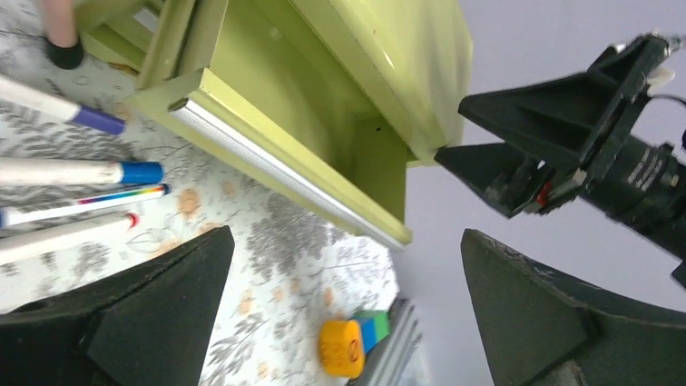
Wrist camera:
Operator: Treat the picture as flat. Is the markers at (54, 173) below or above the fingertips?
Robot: above
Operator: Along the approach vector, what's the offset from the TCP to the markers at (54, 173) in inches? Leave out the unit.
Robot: 2.5
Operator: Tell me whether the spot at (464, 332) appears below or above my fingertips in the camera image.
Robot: below
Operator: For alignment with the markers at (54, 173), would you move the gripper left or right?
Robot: left
